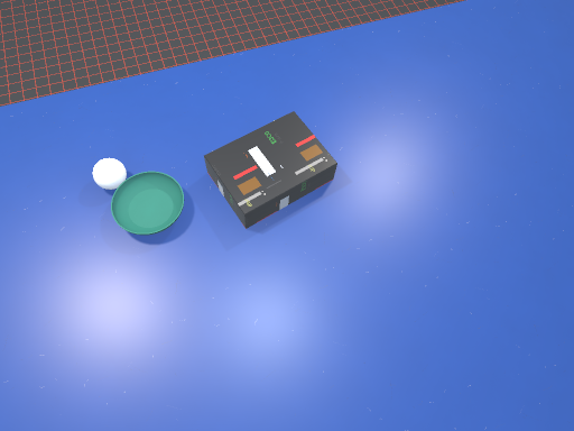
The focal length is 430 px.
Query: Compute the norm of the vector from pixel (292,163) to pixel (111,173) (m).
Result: Approx. 0.24 m.
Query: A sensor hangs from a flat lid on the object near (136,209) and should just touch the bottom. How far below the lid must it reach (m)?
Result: Approx. 0.02 m.
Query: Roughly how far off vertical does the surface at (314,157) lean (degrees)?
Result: Approx. 90°.
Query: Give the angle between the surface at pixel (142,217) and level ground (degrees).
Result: Approx. 0°.
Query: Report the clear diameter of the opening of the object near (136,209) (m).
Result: Approx. 0.09 m.
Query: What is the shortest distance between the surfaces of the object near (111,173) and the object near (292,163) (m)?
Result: Approx. 0.11 m.
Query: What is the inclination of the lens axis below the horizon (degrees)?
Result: Approx. 63°.
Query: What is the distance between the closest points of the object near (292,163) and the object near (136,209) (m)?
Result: Approx. 0.05 m.
